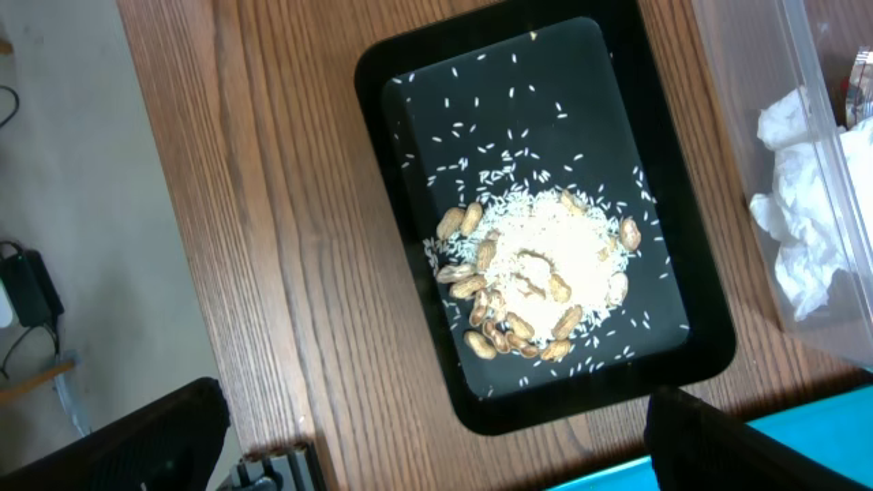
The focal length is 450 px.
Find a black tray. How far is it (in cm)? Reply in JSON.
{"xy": [684, 355], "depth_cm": 31.3}
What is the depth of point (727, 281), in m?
0.316
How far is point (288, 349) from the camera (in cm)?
34.0
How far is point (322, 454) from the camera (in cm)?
34.1
